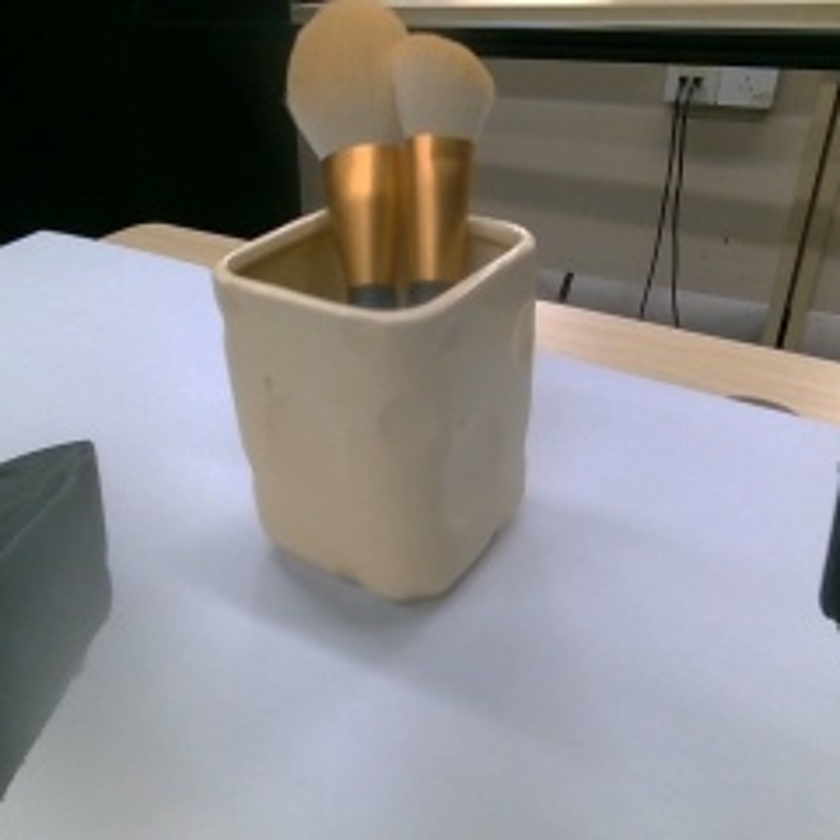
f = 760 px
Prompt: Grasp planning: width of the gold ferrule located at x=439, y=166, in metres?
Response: 0.018 m.

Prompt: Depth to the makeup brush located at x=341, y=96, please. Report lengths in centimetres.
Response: 24.4 cm.

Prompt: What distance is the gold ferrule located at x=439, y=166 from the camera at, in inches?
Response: 9.5 in.

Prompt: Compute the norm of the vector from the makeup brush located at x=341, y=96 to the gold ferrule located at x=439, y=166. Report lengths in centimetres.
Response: 4.0 cm.

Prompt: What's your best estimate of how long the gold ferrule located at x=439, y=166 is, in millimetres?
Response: 44 mm.

